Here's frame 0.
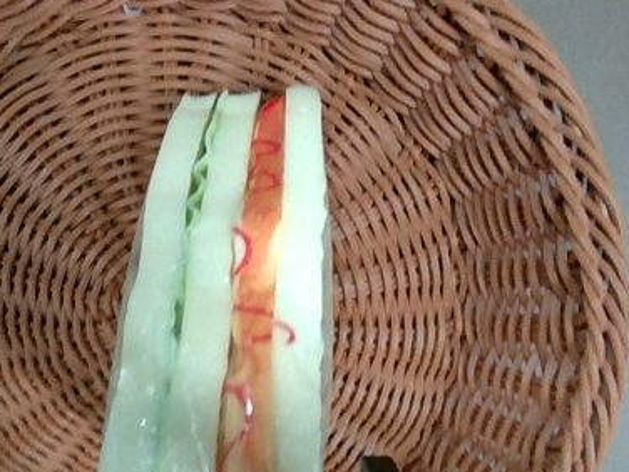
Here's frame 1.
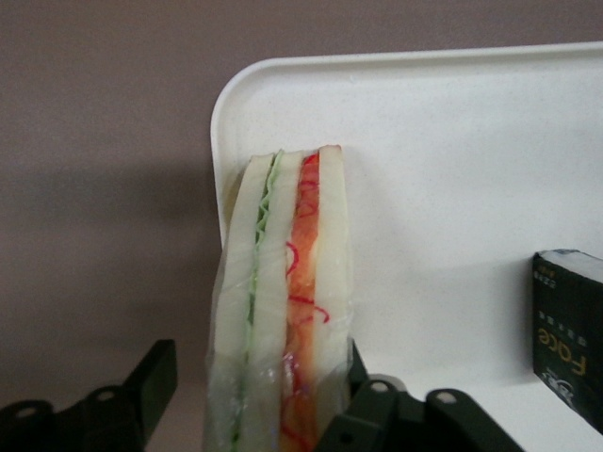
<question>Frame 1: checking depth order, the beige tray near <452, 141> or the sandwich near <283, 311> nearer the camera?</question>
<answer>Weighing the beige tray near <452, 141> against the sandwich near <283, 311> for camera distance, the nearer is the sandwich.</answer>
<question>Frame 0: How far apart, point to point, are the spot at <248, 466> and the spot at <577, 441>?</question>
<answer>Between the spot at <248, 466> and the spot at <577, 441>, the distance is 0.119 m.</answer>
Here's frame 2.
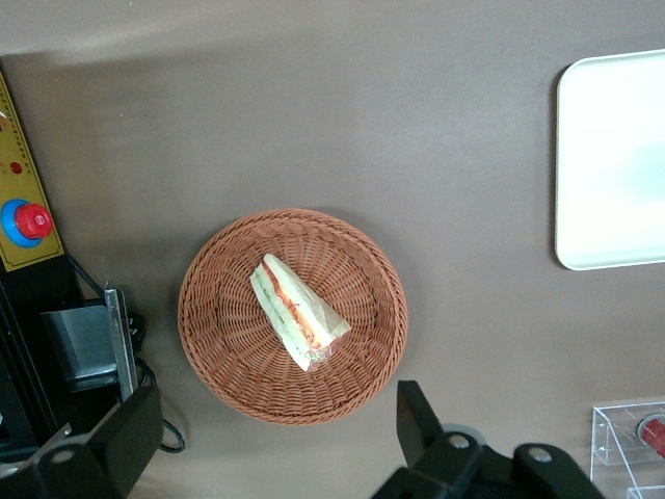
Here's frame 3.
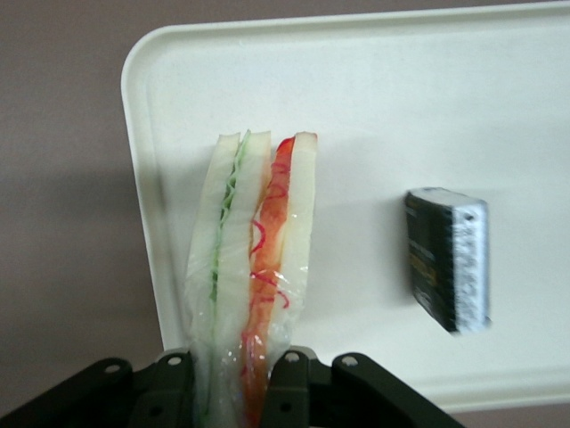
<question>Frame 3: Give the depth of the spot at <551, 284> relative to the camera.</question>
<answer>From where the picture was taken, the spot at <551, 284> is about 0.250 m away.</answer>
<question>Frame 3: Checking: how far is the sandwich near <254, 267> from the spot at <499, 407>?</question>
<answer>Straight-line distance, the sandwich near <254, 267> to the spot at <499, 407>: 0.263 m.</answer>
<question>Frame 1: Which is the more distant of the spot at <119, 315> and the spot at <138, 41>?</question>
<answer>Between the spot at <119, 315> and the spot at <138, 41>, the more distant from the lens is the spot at <119, 315>.</answer>
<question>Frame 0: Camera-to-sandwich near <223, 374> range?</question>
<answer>From the lens, the sandwich near <223, 374> is about 0.151 m away.</answer>
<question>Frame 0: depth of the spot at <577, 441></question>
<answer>The range from the camera to the spot at <577, 441> is 0.207 m.</answer>
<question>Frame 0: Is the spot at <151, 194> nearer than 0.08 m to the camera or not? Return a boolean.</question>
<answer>false</answer>
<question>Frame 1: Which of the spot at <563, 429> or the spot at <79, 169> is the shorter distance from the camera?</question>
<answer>Between the spot at <563, 429> and the spot at <79, 169>, the one closer to the camera is the spot at <79, 169>.</answer>
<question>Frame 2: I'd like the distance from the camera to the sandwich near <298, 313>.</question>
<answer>The sandwich near <298, 313> appears at a camera distance of 0.460 m.</answer>
